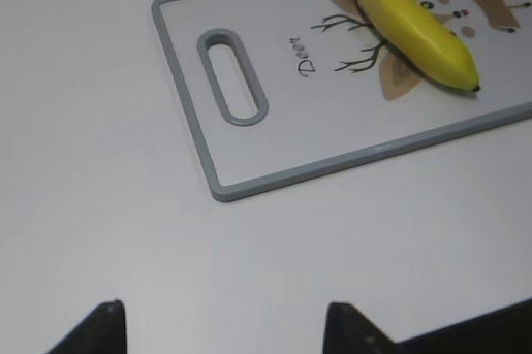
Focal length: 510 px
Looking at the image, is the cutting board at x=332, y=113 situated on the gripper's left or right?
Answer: Right, that's it.
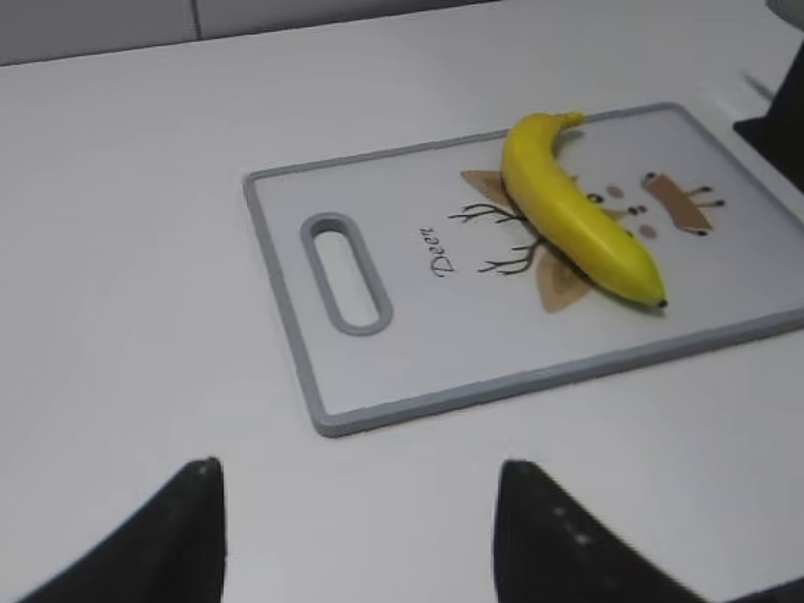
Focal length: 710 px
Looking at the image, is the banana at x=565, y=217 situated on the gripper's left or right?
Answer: Right, that's it.
